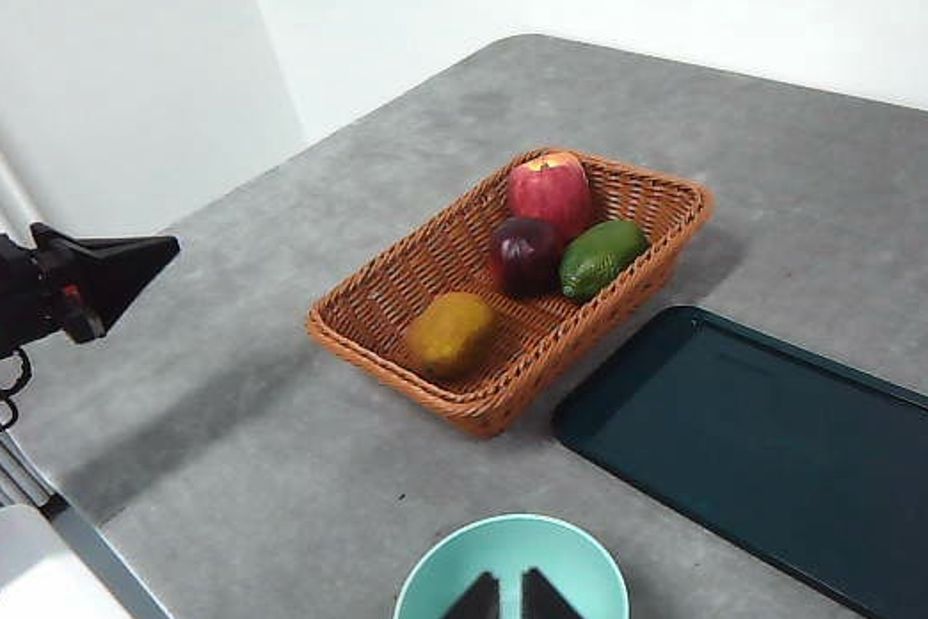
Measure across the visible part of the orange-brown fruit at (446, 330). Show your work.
Physical span ≈ 5.5 cm
Opposite edges: (425, 309), (479, 363)
Apparent span = √((479 - 425)² + (363 - 309)²) = 76 px
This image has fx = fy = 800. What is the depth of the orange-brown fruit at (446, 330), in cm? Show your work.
Distance = focal length × physical span / apparent span = 800 × 5.5 / 76 = 57.9 cm
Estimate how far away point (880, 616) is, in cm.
41.9
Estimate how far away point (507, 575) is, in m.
0.45
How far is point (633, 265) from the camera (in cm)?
56.8
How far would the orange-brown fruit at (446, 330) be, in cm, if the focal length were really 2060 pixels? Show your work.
Distance = focal length × physical span / apparent span = 2060 × 5.5 / 76 = 149.1 cm
